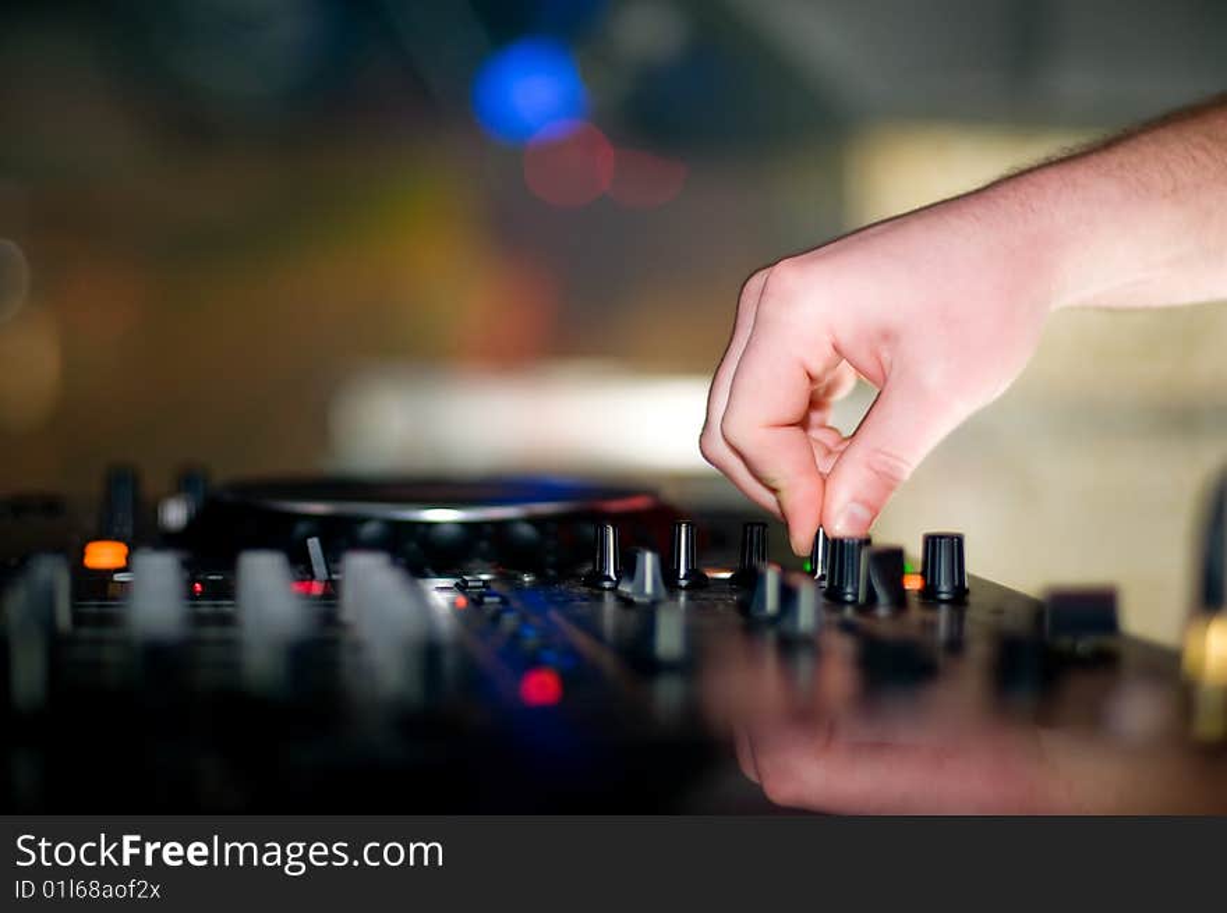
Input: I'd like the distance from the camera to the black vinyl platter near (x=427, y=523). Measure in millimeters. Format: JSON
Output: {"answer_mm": 816}
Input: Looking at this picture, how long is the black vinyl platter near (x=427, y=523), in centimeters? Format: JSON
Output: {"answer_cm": 20.5}
